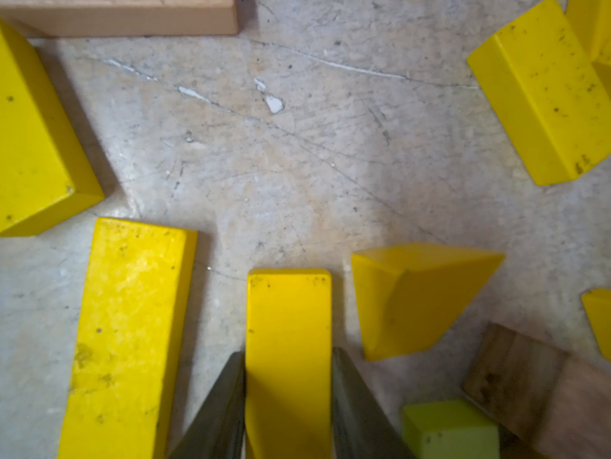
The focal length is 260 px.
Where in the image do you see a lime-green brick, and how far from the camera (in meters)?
[450, 431], 0.095 meters

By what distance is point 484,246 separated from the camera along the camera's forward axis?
11.6 cm

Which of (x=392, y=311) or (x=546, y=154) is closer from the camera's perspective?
(x=392, y=311)

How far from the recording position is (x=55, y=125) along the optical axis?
80 millimetres

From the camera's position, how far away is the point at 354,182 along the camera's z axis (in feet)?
0.349

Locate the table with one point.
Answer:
[293,159]

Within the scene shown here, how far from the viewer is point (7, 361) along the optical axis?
8.5 centimetres

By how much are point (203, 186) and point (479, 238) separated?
0.379 ft

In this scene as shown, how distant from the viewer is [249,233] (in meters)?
0.099

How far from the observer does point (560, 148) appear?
0.105 meters

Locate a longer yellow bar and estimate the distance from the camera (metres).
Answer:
(131, 337), 0.079 metres

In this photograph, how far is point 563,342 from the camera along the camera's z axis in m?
0.121

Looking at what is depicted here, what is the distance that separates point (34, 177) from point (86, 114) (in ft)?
0.097

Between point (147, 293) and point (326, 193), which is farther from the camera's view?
point (326, 193)

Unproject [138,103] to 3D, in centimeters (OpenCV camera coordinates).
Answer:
(-6.5, -4.5, 9.3)

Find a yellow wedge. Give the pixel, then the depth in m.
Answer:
(411,303), 0.076 m

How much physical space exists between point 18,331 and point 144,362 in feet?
0.173

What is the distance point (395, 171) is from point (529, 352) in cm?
7.5

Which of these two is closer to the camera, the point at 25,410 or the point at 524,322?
the point at 25,410

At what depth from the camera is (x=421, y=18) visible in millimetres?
112

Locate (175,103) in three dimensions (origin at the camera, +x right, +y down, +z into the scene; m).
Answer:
(-0.051, -0.046, 0.095)
